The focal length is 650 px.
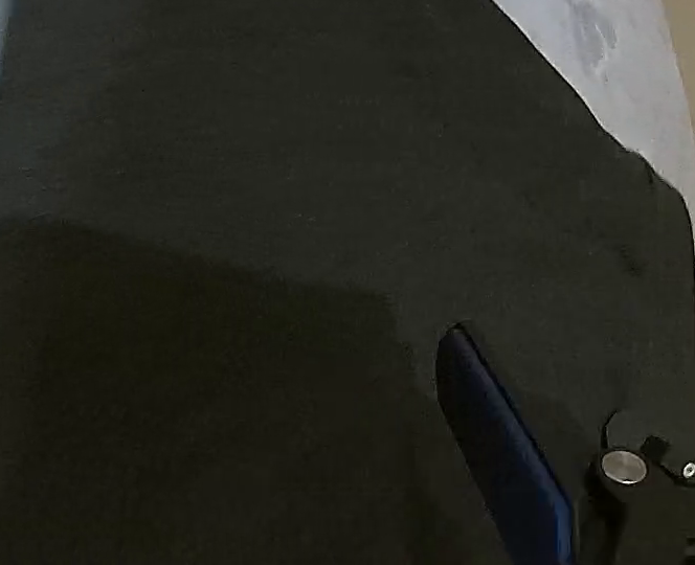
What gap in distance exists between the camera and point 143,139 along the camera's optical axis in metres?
0.13

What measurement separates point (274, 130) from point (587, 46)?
0.34m

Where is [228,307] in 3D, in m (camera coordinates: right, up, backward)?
(-0.024, -0.005, -0.132)

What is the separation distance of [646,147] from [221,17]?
458mm

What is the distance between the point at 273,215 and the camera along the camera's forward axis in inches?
5.77

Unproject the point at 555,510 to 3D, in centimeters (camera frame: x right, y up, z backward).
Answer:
(2.7, -2.9, -7.6)

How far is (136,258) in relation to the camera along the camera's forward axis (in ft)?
0.39

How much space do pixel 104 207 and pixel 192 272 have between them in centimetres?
2.2

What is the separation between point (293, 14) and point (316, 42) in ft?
0.03

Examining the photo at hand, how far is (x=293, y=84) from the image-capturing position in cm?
15.9

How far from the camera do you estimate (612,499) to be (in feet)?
0.24

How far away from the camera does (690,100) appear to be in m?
1.77

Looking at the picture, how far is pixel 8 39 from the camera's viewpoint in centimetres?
11.1

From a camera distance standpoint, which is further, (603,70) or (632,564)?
(603,70)

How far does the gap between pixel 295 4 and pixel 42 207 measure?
3.69 inches

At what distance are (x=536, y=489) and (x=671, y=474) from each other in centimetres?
2.0

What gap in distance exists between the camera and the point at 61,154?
0.371 feet

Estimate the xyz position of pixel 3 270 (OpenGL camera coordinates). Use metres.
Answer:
(-0.060, 0.001, -0.103)

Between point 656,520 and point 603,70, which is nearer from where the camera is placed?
point 656,520

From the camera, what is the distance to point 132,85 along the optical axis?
126 mm
